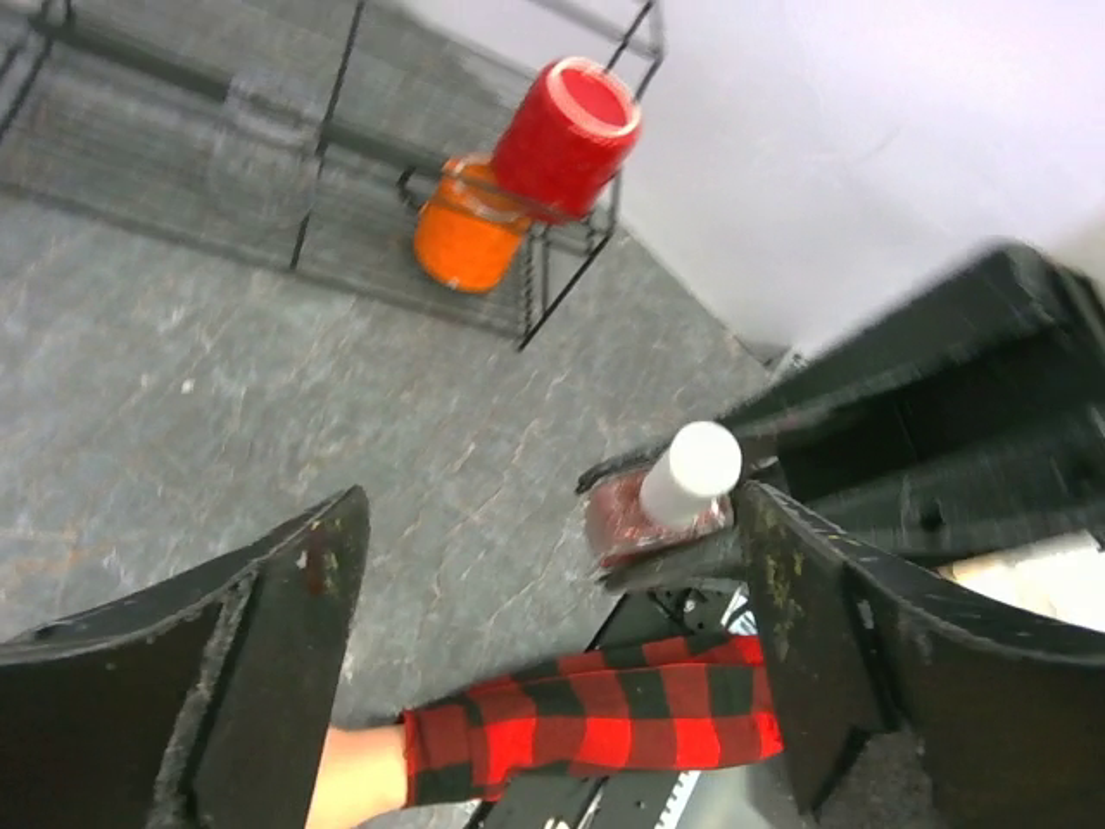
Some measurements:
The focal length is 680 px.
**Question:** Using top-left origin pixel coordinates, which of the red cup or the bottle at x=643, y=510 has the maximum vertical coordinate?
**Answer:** The bottle

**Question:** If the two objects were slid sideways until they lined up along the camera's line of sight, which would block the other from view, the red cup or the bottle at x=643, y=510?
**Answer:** The bottle

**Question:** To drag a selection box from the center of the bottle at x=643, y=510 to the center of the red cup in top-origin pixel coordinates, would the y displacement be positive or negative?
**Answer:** Negative

